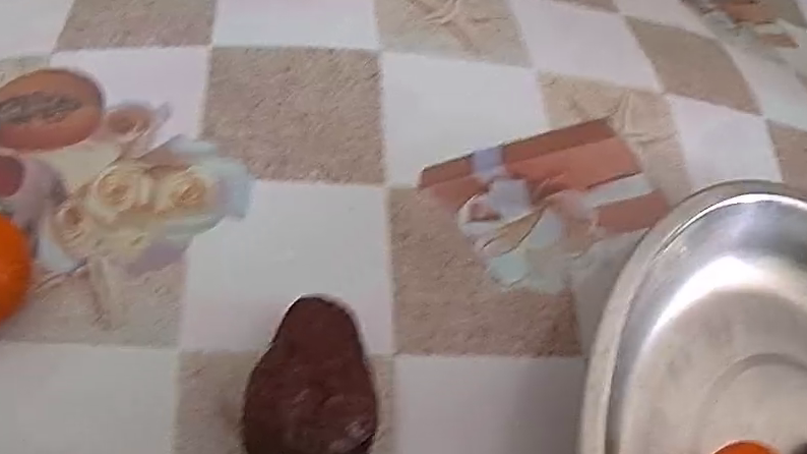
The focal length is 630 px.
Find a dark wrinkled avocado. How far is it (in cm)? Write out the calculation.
Pixel: (312, 399)
Edges: (252, 371), (377, 413)
Apparent span = √((377 - 252)² + (413 - 371)²) = 132 px
Physical span ≈ 3.4 cm
Distance from the camera = focal length · physical span / apparent span = 630 · 3.4 / 132 = 16.2 cm
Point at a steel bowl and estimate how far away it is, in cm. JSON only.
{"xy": [753, 316], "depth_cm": 20.8}
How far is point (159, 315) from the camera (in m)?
0.192
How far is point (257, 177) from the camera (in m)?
0.213
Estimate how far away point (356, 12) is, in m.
0.243
